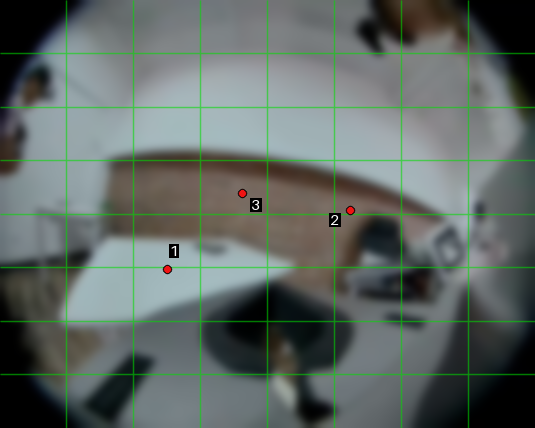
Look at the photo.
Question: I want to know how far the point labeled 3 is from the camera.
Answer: 100.5 centimeters

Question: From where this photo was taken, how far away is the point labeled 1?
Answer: 34.2 centimeters

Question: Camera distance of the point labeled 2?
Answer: 101.1 centimeters

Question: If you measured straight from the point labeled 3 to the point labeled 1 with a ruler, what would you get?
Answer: 76.5 centimeters

